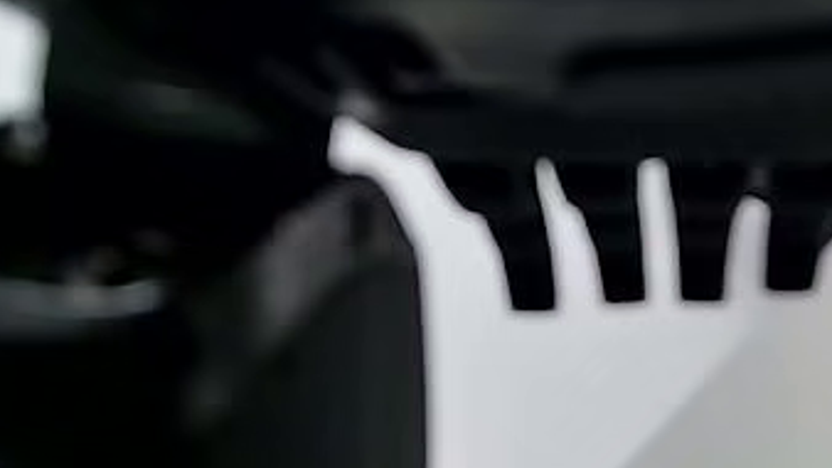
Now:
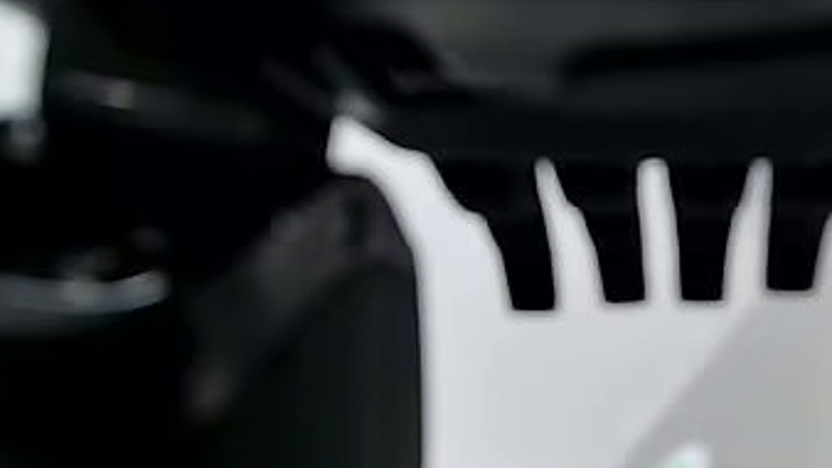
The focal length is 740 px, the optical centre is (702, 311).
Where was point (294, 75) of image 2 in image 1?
on the gripper
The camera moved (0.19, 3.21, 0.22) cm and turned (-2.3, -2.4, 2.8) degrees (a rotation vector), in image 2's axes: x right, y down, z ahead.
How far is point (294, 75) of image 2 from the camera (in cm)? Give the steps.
In image 1: it moves with the camera, so can't triangulate
Depth by eye ≈ 5.8 cm
